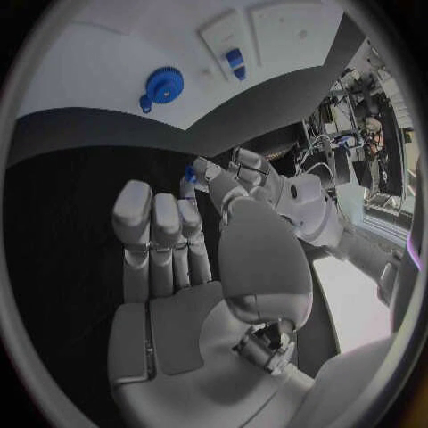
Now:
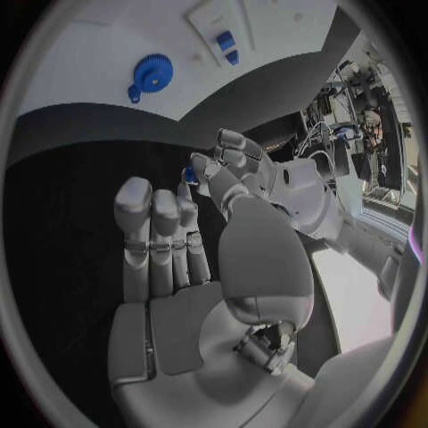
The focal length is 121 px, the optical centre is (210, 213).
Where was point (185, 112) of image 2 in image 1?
[192, 122]
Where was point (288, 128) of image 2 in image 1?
[290, 137]
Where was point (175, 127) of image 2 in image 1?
[182, 136]
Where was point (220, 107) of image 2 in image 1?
[226, 118]
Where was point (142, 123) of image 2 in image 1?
[150, 131]
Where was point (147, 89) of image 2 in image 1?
[158, 100]
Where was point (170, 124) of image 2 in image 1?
[178, 133]
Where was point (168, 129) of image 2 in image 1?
[175, 138]
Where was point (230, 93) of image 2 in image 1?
[235, 105]
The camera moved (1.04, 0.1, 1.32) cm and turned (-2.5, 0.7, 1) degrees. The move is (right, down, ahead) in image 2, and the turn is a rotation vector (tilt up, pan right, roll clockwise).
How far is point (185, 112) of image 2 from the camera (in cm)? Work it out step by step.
Match in image 1: (192, 122)
Lens distortion: too large to triangulate
Depth ≈ 28.5 cm
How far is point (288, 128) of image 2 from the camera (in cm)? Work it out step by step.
Match in image 1: (290, 137)
Lens distortion: too large to triangulate
Depth ≈ 99.0 cm
